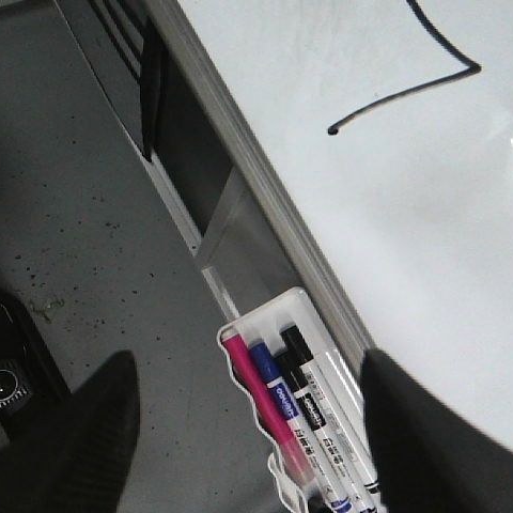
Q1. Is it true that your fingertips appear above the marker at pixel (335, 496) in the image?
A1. yes

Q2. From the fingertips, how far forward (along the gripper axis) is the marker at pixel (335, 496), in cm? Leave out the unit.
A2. 21

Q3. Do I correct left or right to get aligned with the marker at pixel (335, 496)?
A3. right

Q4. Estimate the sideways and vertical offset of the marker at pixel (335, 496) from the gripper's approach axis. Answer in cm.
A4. 6 right and 25 down

